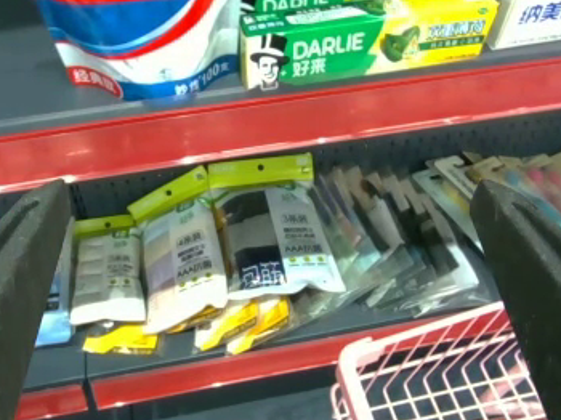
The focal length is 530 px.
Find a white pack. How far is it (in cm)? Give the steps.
Pixel: (106, 286)
Endpoints: (76, 271), (138, 268)
Span in pixels = sqrt((138 - 76)**2 + (271 - 268)**2) = 62 px
Physical span ~ 8.2 cm
Depth = focal length * physical span / span in pixels = 530 * 8.2 / 62 = 70.1 cm
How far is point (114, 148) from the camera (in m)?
0.360
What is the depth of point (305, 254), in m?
0.637
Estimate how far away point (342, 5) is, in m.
0.356
